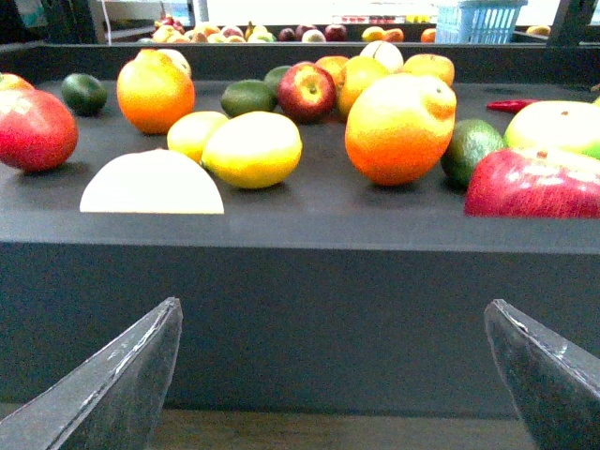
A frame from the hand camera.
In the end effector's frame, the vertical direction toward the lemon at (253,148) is down.
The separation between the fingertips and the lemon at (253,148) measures 22.7 cm.
